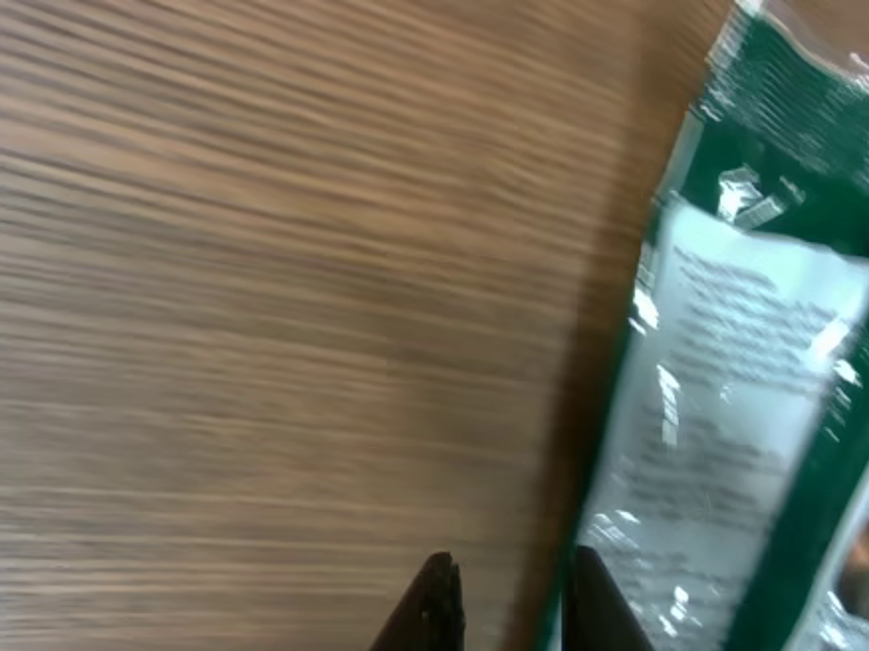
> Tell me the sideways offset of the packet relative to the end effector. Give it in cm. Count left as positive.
-8.9
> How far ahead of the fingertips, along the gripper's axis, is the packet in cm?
7.1
